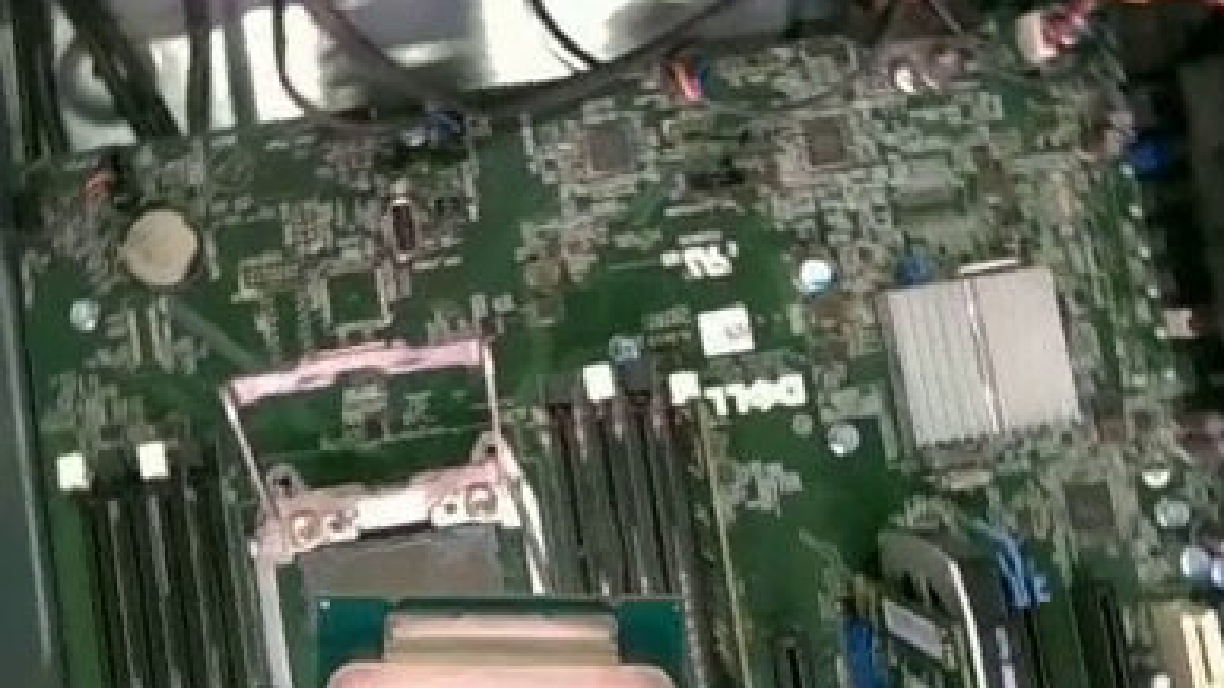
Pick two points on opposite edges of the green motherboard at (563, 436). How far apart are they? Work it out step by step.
True span: about 31.7 cm
Edges: (32, 394), (1221, 490)
Span in the image = sqrt((1221 - 32)^2 + (490 - 394)^2) = 1193 px
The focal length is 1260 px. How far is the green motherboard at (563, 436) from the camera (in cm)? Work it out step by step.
Depth = focal length * true span / span in the image = 1260 * 31.7 / 1193 = 33.5 cm
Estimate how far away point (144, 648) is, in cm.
32.5
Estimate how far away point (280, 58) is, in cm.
35.5
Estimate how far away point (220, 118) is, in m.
0.357
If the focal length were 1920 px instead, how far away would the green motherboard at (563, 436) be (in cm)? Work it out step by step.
Depth = focal length * true span / span in the image = 1920 * 31.7 / 1193 = 51.0 cm
